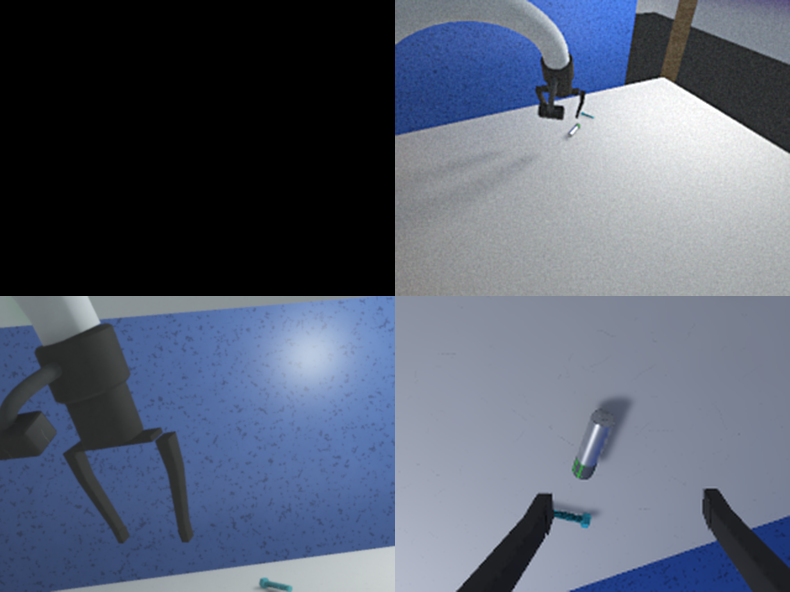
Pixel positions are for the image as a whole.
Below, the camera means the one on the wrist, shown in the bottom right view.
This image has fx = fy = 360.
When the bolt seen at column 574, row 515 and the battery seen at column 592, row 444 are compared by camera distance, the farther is the bolt.
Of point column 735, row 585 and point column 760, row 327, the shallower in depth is point column 760, row 327.
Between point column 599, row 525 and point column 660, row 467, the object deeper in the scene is point column 599, row 525.
